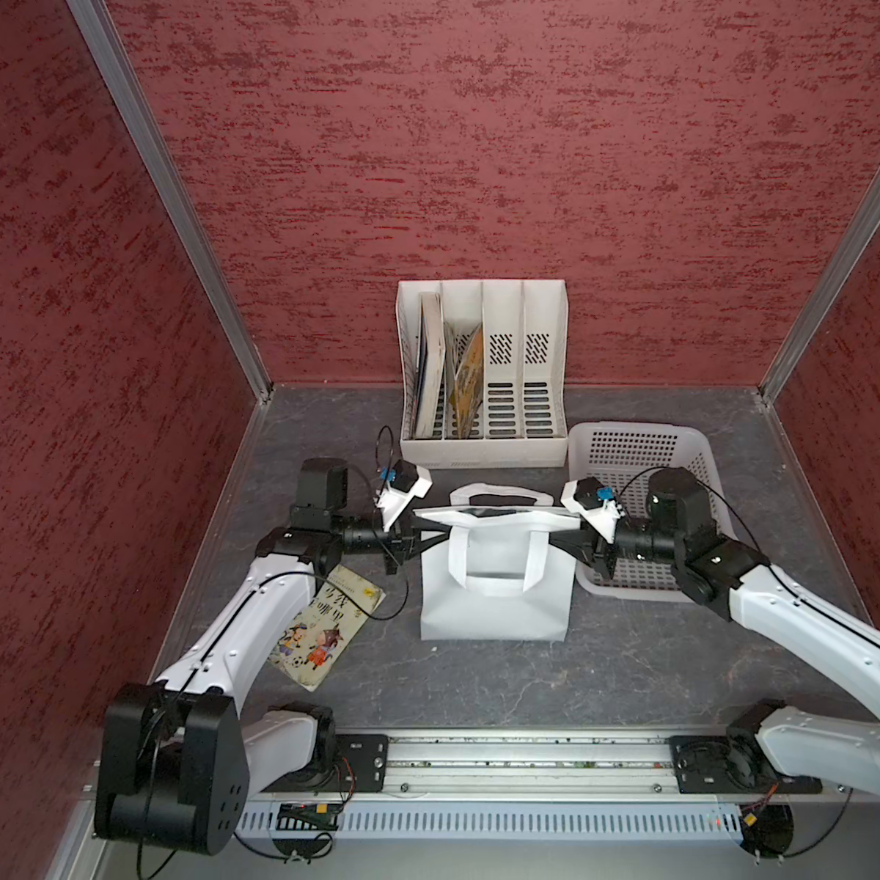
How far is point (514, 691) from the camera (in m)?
0.822
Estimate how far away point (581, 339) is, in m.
1.171
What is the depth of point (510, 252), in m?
1.001
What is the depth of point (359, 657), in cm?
85.4
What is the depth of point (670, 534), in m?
0.642
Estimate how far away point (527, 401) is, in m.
1.199
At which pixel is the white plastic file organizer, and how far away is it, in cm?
(477, 361), 104.1 cm
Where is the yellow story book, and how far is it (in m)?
(465, 352), 0.967 m
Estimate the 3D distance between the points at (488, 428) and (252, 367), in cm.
54.9
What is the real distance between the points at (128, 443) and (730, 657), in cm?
100.3
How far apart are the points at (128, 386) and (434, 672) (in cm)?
65.0
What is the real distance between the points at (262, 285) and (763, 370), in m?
1.117
